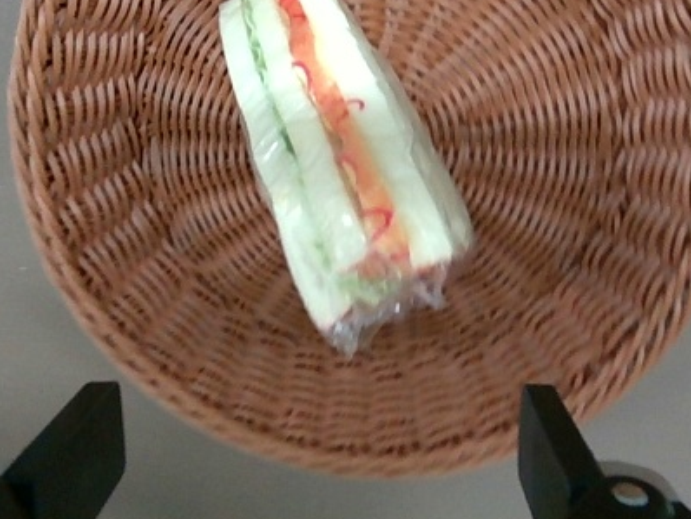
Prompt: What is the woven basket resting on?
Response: A plain grey surface

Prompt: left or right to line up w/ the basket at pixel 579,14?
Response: Right.

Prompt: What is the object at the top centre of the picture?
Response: A plastic-wrapped sandwich

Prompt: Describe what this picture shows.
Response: A wrapped sandwich with green and orange-red fillings lies in a round brown wicker basket on a grey surface, with two black gripper fingers at the bottom of the view.

